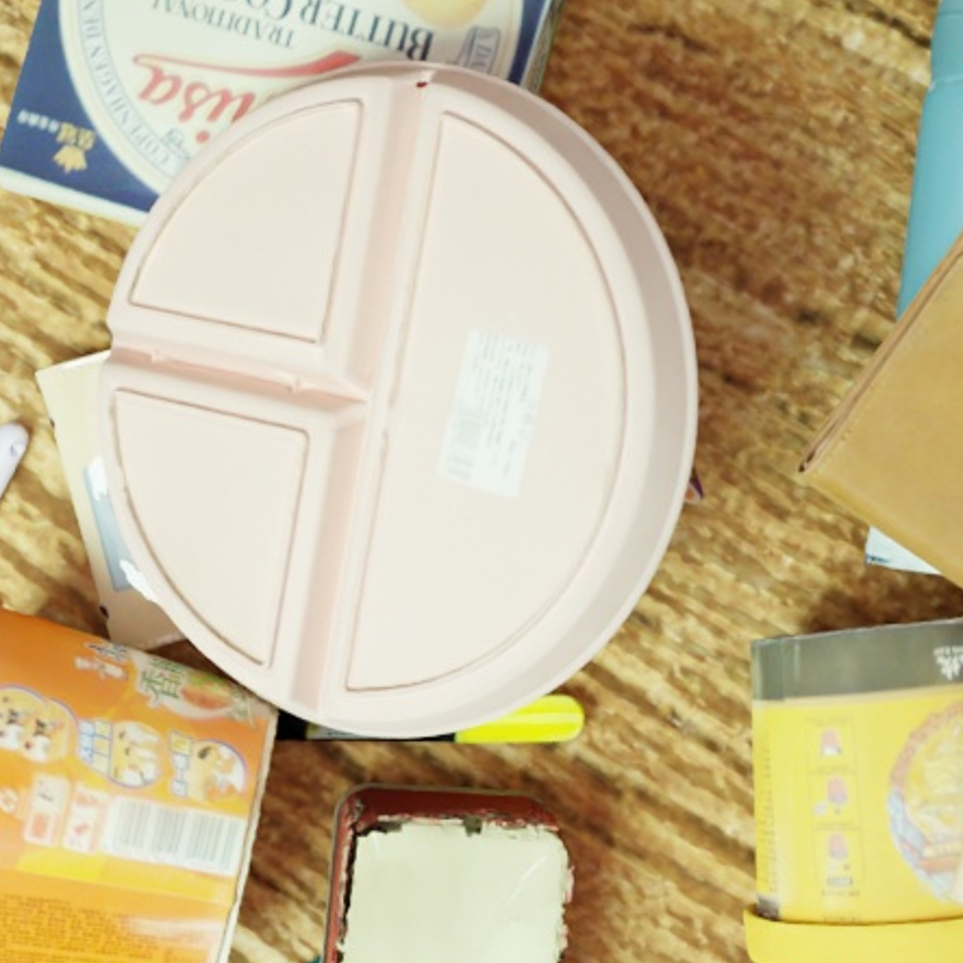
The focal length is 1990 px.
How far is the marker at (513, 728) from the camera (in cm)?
76.5
